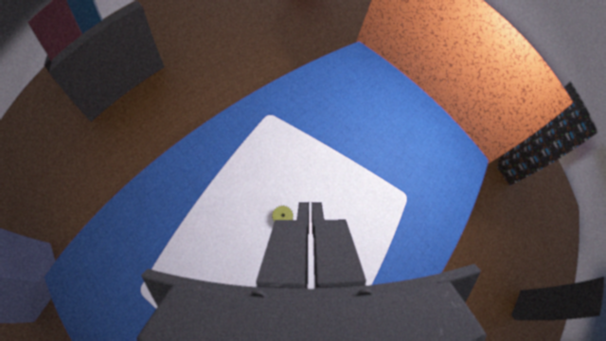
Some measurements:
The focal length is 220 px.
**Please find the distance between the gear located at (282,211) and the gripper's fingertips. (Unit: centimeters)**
29 cm

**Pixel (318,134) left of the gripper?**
no

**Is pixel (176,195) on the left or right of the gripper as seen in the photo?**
left

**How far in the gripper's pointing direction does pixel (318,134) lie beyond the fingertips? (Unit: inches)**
16 in

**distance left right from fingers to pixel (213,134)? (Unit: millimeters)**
left 235 mm

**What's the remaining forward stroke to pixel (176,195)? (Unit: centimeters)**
25 cm

